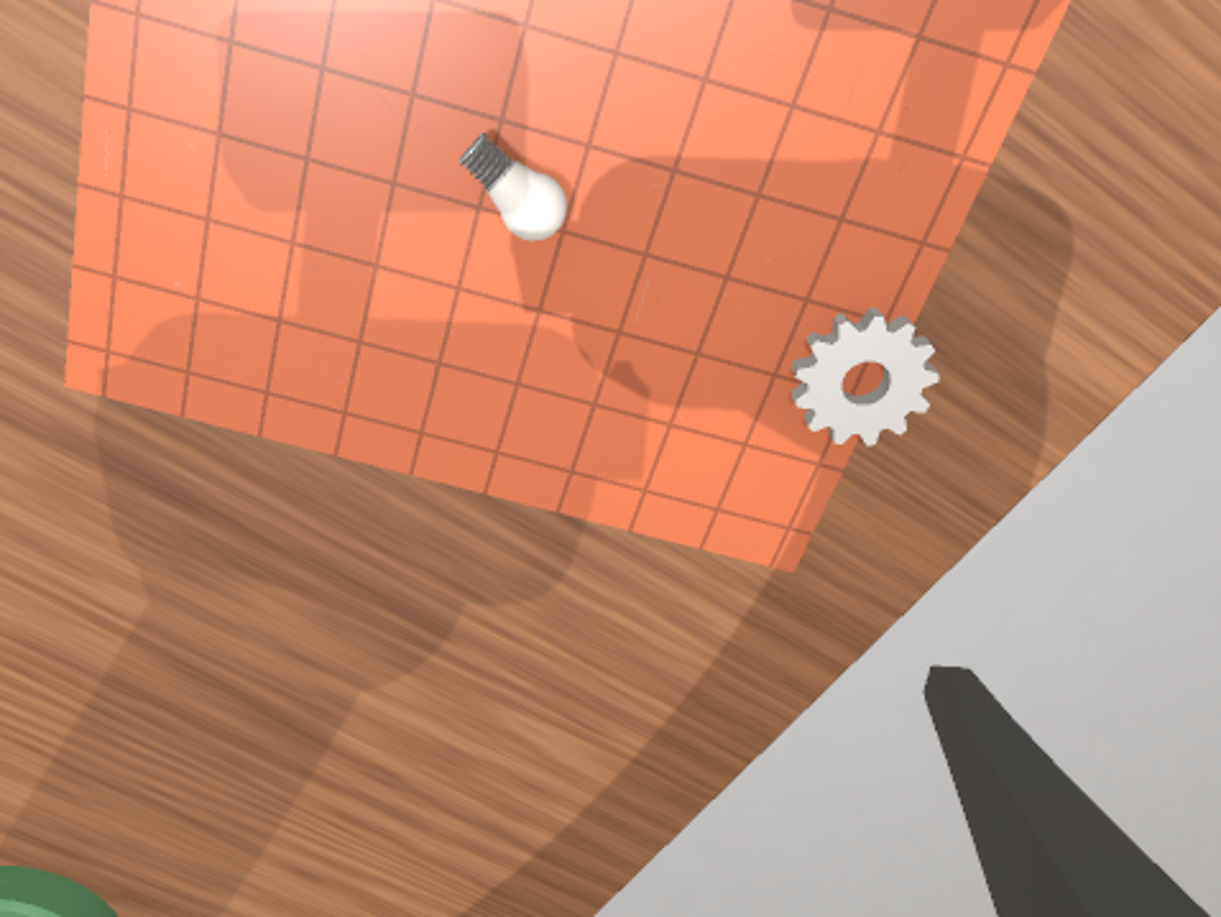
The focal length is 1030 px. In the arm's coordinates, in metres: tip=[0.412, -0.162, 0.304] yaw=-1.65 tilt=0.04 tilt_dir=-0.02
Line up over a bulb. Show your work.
Bulb: pixel (517, 190)
Where the gripper would land: (517, 191)
Gap right in the image ≈ 0.000 m
Gap up in the image ≈ 0.000 m
Image right, in the arm's axes = (cos(yaw), sin(yaw)) = (cos(-1.65), sin(-1.65)) = (-0.079, -0.997)
Image up, in the arm's axes = (-sin(yaw), cos(yaw)) = (0.997, -0.079)
Move = gap right * image right + gap up * image up = 0.000 * (-0.079, -0.997) + 0.000 * (0.997, -0.079) = (0.000, 0.000) m
New position = tip + move = (0.412, -0.162) + (0.000, 0.000) = (0.412, -0.162) m
Distance to move = sqrt(0.000^2 + 0.000^2) = 0.000 m
Already lined up (within 0.02 m)? 0.000 < 0.02, so yes
